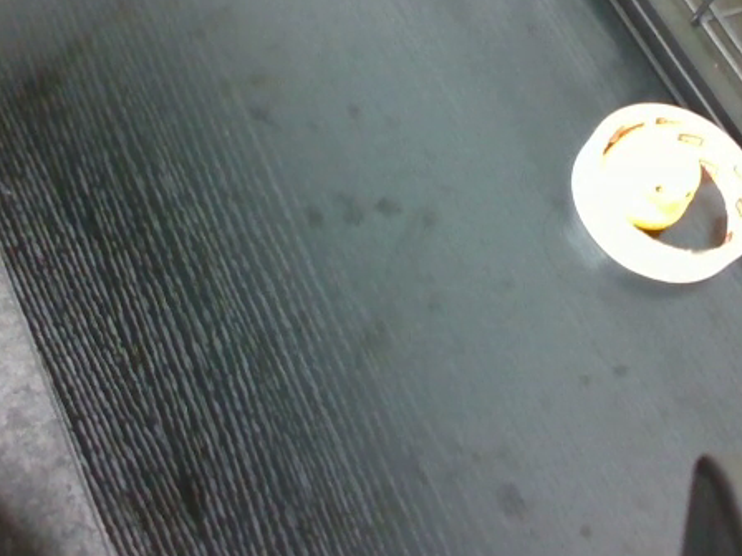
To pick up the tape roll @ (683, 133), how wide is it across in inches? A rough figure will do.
4
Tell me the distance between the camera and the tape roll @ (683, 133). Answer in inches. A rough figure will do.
20
